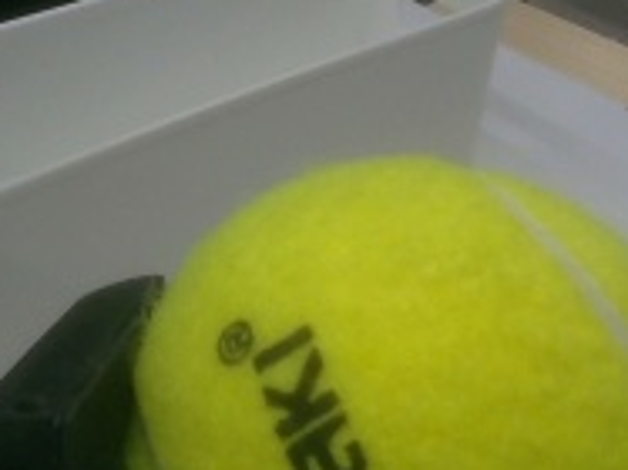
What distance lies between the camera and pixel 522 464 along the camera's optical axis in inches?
2.28

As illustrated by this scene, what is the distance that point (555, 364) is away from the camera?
0.060 metres

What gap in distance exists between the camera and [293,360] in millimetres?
63

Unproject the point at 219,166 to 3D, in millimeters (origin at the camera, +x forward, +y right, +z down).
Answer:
(232, -29, -21)

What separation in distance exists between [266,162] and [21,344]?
9.5cm

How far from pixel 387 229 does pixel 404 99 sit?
0.213 m

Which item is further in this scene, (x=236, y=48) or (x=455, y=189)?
(x=236, y=48)

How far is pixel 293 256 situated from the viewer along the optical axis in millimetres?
68

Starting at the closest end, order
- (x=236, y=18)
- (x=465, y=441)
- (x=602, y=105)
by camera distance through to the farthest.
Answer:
(x=465, y=441), (x=236, y=18), (x=602, y=105)

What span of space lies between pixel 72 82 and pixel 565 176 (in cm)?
22.3

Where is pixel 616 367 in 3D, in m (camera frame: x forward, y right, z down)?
(0.062, 0.026, 0.012)

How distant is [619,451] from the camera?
6.1 centimetres

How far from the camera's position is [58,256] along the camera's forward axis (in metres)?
0.212

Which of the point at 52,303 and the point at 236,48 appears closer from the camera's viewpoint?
the point at 52,303

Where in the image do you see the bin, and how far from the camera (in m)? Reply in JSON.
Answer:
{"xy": [45, 122], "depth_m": 0.282}

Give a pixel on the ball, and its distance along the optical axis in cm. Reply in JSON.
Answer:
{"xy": [414, 424], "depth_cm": 5.8}

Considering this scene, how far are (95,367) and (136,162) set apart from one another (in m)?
0.148

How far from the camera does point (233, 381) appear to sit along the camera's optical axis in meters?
0.065

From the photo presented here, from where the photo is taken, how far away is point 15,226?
19.8 centimetres
